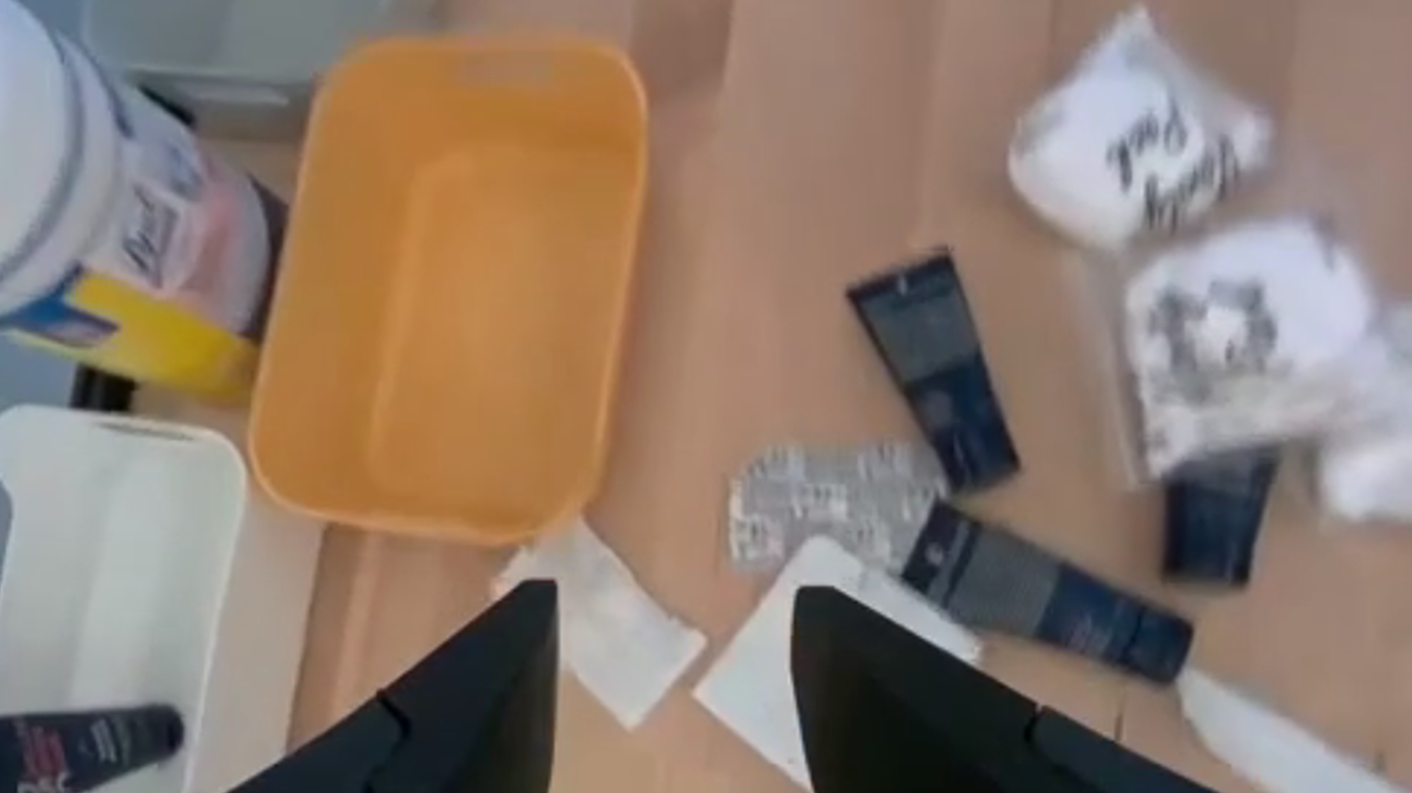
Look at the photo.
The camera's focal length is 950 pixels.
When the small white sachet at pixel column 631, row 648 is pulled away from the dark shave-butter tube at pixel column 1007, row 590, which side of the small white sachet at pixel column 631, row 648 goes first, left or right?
Left.

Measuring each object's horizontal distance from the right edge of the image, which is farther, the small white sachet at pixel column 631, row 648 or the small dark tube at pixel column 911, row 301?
The small white sachet.

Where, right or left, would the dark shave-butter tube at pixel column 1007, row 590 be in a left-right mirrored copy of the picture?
Left.

